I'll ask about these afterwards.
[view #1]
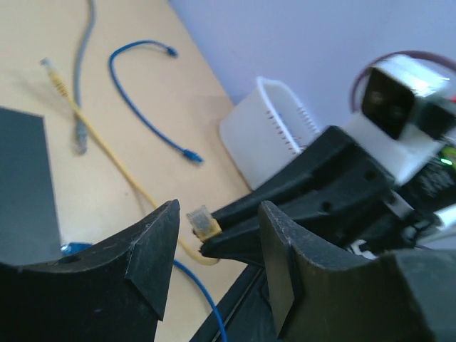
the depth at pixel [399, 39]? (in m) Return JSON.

{"value_m": 0.623}

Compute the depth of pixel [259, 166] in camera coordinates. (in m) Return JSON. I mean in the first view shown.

{"value_m": 0.578}

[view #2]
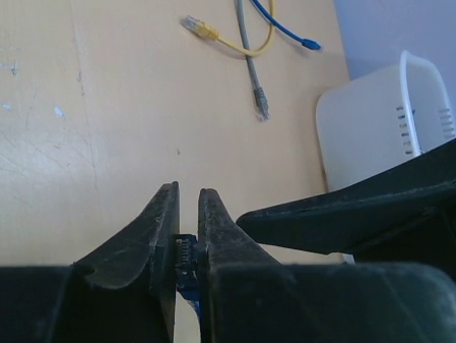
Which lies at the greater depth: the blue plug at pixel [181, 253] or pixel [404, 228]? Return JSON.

{"value": "pixel [404, 228]"}

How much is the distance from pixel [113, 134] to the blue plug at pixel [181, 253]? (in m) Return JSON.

{"value_m": 0.231}

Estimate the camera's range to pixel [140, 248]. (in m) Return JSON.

{"value_m": 0.088}

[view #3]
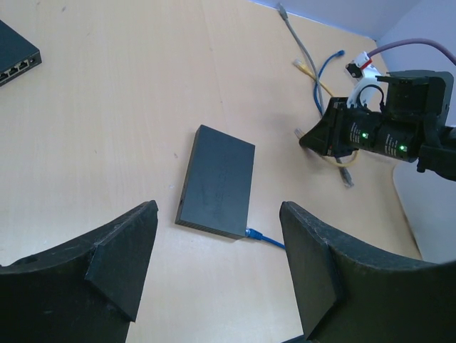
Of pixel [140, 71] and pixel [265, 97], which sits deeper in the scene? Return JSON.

{"value": "pixel [265, 97]"}

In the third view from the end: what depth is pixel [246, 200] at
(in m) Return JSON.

{"value_m": 0.180}

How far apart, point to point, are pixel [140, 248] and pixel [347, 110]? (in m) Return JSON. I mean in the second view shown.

{"value_m": 0.540}

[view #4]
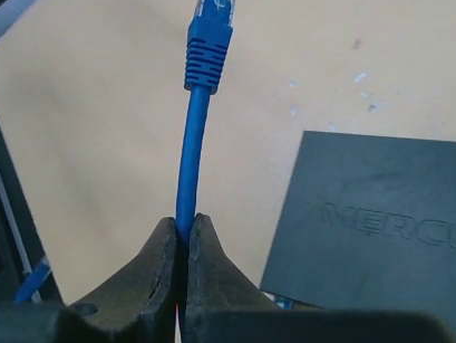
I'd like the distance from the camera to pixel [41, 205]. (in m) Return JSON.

{"value_m": 0.390}

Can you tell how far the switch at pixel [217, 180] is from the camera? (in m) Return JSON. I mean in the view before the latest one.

{"value_m": 0.414}

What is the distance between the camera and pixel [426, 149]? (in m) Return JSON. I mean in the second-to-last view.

{"value_m": 0.348}

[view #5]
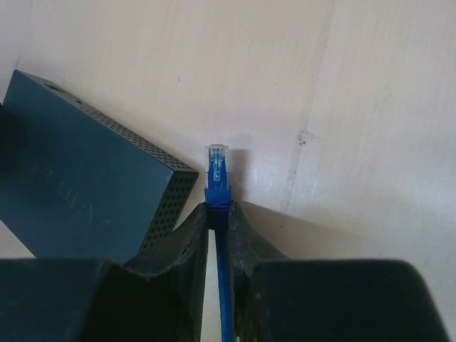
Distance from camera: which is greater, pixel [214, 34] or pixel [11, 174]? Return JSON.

{"value": "pixel [11, 174]"}

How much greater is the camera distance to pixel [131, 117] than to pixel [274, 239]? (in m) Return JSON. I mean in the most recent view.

{"value_m": 0.041}

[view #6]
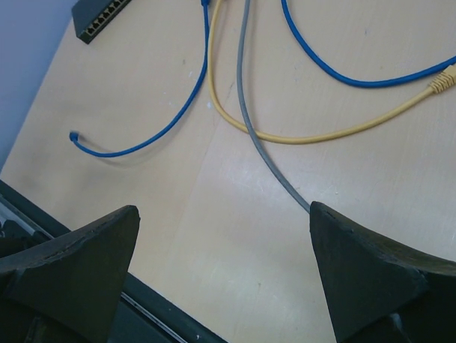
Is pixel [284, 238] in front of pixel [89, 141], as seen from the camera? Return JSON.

{"value": true}

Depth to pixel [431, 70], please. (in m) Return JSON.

{"value_m": 0.252}

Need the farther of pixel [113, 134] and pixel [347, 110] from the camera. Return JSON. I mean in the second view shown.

{"value": "pixel [347, 110]"}

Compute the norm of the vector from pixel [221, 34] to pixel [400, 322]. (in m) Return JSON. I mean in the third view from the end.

{"value_m": 0.123}

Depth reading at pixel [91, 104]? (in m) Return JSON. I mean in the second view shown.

{"value_m": 0.318}

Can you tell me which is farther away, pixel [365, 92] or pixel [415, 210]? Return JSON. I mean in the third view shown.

{"value": "pixel [415, 210]"}

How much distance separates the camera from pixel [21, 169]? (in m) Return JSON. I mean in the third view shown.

{"value_m": 0.331}

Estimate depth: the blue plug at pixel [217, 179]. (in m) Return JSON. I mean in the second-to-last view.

{"value_m": 0.143}

